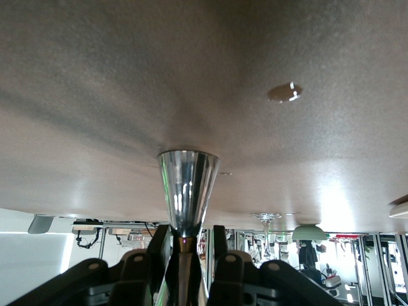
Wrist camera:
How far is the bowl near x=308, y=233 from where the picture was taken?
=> 95.8 centimetres.
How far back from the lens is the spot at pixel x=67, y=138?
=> 13.4 centimetres.
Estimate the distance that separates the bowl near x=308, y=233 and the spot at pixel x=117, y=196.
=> 84.7 centimetres.
